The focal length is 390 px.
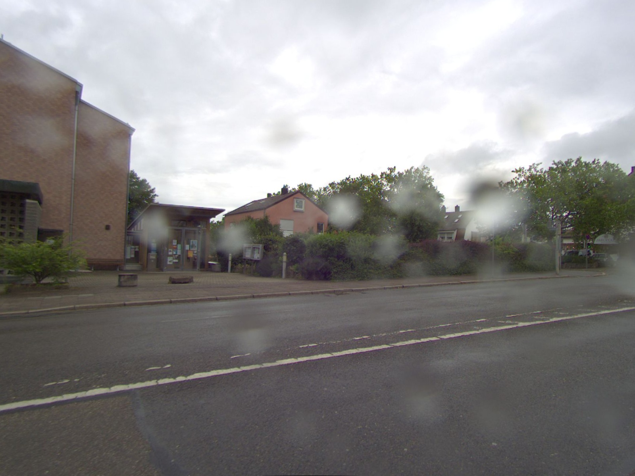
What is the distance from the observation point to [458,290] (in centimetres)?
1300

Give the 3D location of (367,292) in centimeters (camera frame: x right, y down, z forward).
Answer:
(157, 166, 1230)

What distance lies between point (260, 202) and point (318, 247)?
3235 cm

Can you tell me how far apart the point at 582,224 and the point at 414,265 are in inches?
1356

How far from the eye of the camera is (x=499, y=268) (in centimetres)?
2393

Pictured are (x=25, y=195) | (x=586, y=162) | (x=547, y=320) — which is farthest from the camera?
(x=586, y=162)

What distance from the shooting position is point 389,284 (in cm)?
1536

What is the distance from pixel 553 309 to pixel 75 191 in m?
24.3

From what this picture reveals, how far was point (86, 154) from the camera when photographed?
75.7 feet

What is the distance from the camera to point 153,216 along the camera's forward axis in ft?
83.7

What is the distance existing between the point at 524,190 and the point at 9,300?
1886 inches

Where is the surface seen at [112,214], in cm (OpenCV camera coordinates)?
(-1255, -140, 2380)

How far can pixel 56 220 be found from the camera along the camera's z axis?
20134 millimetres

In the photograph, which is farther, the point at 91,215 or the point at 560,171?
the point at 560,171

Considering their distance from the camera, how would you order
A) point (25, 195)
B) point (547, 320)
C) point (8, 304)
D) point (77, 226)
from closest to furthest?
point (547, 320) → point (8, 304) → point (25, 195) → point (77, 226)

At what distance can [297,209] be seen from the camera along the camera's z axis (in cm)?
4945

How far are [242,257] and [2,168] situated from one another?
1304 cm

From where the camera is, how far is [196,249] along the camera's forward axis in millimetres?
25397

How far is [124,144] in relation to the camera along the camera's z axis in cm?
2418

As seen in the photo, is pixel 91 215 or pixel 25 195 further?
pixel 91 215

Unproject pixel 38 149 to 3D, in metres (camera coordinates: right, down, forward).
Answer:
(-14.19, -4.31, 19.70)

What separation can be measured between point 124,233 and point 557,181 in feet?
150

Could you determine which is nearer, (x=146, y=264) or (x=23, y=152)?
(x=23, y=152)
